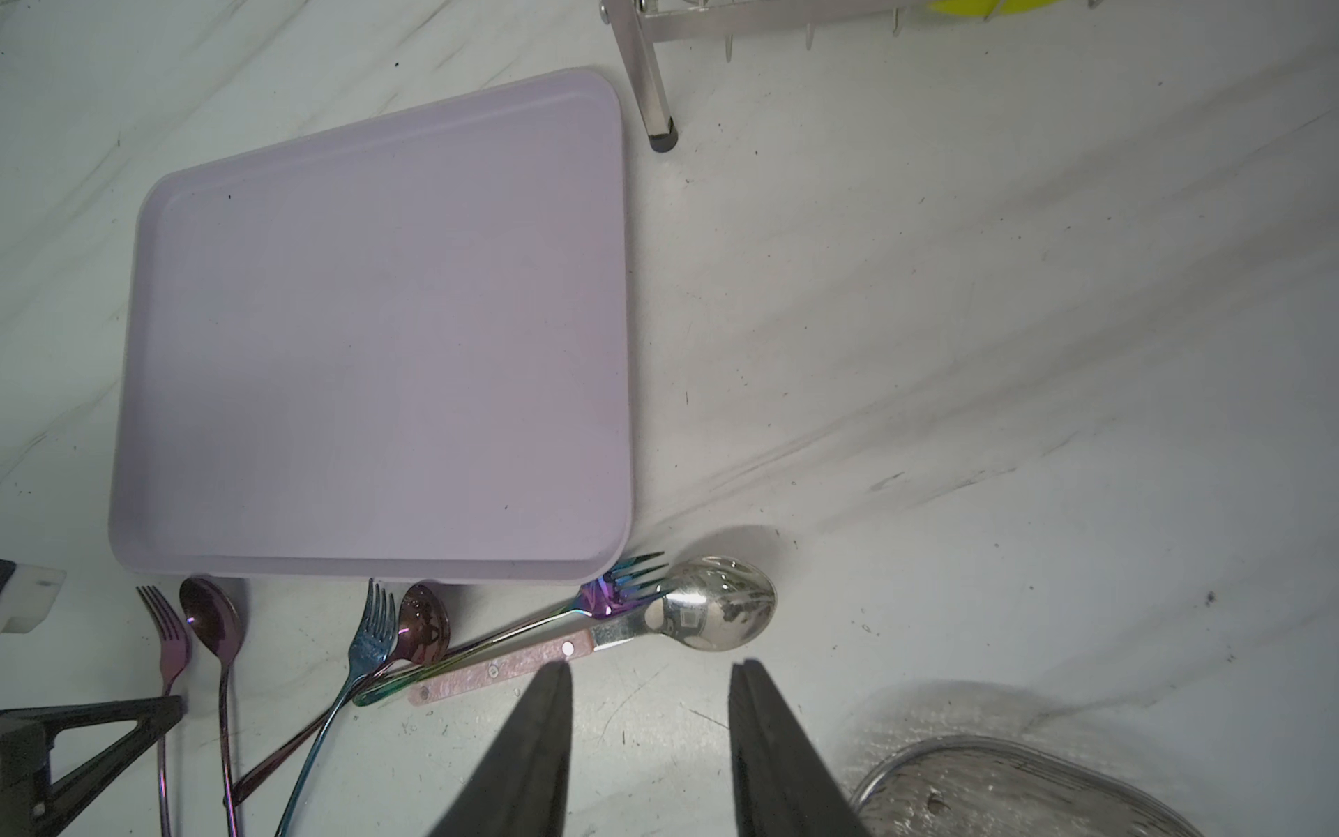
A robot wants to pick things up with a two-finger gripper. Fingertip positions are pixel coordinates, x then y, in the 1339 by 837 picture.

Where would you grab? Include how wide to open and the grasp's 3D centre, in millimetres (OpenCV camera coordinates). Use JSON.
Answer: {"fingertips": [[685, 684], [695, 514]], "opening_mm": 75, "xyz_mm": [17, 81, 228]}

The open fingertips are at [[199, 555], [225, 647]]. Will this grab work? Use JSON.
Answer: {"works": false, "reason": "slips"}

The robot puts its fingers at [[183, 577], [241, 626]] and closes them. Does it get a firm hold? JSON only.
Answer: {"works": false, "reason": "slips"}

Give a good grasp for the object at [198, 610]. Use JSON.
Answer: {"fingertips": [[181, 628], [242, 572]]}

